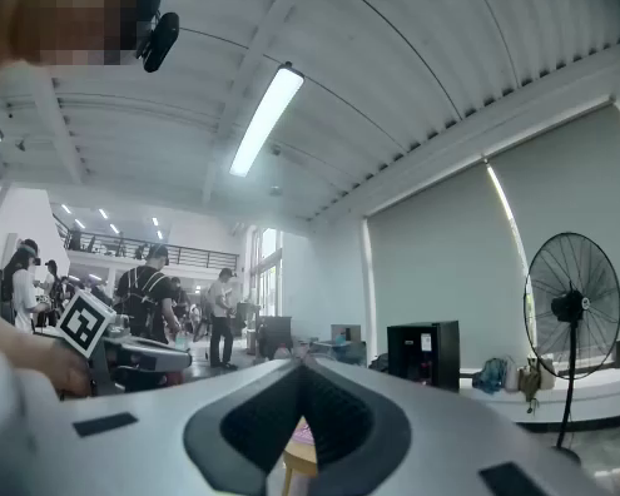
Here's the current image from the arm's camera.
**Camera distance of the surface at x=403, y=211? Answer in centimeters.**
238.0

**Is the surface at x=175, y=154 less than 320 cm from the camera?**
yes

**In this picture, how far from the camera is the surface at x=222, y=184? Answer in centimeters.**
248.2

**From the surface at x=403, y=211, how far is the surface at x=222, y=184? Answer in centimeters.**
253.7

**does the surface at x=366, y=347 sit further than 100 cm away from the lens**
yes

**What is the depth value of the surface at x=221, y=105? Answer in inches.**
55.6

